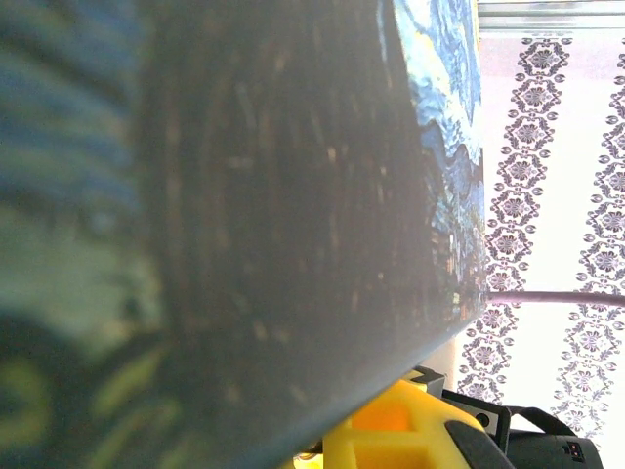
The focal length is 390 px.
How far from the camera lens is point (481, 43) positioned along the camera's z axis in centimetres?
63.7

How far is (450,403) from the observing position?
175 millimetres

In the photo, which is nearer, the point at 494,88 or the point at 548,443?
the point at 548,443

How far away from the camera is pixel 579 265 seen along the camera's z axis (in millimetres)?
570

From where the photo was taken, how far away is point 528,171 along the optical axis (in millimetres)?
602

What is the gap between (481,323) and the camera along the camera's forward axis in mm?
607

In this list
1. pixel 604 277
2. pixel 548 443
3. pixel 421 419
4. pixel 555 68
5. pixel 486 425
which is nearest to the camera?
pixel 421 419

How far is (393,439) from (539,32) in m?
0.744

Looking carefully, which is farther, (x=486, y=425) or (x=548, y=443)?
(x=548, y=443)

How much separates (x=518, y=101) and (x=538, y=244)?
233 millimetres

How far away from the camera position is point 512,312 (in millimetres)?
595

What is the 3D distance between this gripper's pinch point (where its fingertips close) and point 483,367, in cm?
60.4

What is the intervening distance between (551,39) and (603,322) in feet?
1.457

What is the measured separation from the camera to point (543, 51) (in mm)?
607

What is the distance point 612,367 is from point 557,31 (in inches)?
20.27

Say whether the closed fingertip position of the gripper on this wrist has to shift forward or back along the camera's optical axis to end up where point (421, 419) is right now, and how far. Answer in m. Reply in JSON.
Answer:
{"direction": "back", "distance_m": 0.029}

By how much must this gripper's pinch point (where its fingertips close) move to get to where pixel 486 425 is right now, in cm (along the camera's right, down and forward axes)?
(8.1, 5.1, 7.8)

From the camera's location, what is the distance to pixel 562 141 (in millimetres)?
589

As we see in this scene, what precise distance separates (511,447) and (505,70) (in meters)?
0.605

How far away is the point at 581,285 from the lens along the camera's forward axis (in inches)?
22.31

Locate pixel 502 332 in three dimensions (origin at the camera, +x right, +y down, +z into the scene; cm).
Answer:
(30.7, 14.8, 59.7)

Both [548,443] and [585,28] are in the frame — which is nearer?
[548,443]

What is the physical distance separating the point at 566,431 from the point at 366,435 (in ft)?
0.753

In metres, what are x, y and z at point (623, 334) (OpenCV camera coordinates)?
(0.455, 0.139, 0.545)

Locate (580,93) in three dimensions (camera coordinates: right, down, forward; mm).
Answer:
(424, -223, 586)

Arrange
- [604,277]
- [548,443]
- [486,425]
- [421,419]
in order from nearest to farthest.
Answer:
1. [421,419]
2. [486,425]
3. [548,443]
4. [604,277]

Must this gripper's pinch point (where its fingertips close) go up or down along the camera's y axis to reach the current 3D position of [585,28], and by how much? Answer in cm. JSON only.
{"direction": "up", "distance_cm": 35.4}
